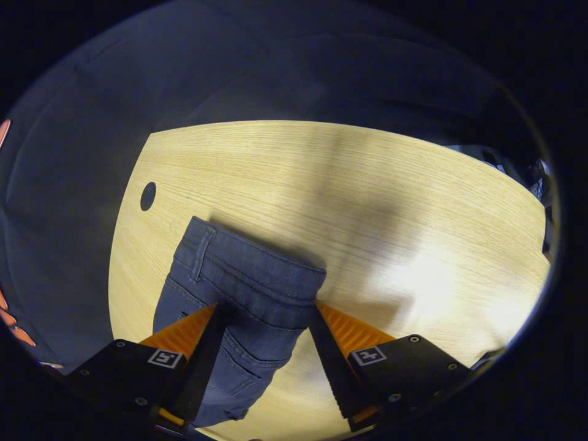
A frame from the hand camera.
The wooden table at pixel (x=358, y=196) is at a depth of 14.1 centimeters.
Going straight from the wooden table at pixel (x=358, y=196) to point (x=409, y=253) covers 6.1 centimeters.
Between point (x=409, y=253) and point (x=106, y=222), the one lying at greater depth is point (x=106, y=222).
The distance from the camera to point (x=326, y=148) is 15.9 centimeters.
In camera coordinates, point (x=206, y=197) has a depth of 19.7 centimeters.
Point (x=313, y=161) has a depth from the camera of 16.0 centimeters.
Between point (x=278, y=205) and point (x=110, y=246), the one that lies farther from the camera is point (x=110, y=246).
